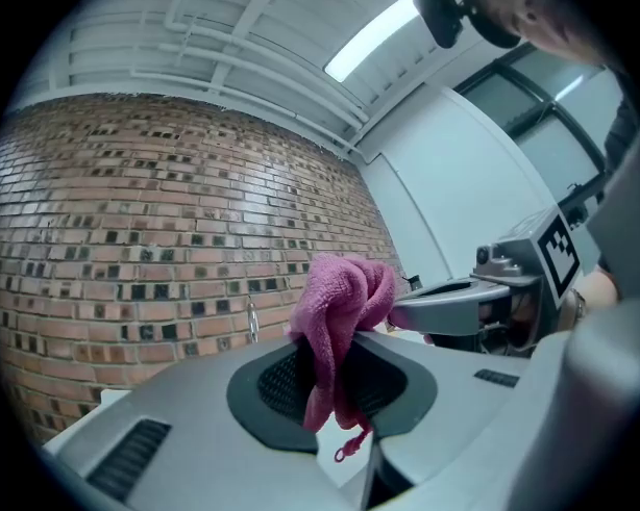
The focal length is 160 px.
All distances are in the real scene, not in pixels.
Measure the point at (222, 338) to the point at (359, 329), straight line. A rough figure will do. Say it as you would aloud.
five hundred eighteen millimetres
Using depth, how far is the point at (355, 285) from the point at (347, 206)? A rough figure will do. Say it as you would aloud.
one thousand two hundred sixteen millimetres
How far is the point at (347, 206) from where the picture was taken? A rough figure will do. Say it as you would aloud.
one thousand two hundred fourteen millimetres
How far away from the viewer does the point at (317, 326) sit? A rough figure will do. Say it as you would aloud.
seventy-five millimetres
